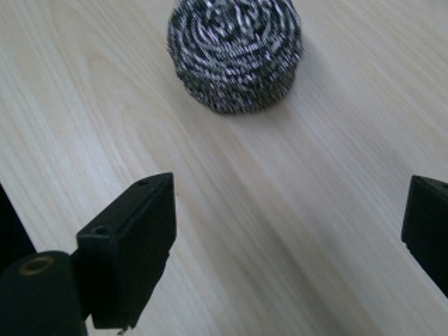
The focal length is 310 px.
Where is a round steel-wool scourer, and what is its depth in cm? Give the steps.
Pixel: (236, 48)
Edges: (172, 56), (301, 56)
Size in pixels = 301 − 172 = 129 px
Real size ≈ 5.3 cm
Depth = focal length × real size ÷ size in pixels = 310 × 5.3 ÷ 129 = 12.7 cm
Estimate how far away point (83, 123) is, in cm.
15.3
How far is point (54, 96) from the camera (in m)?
0.157
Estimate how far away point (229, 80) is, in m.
0.121
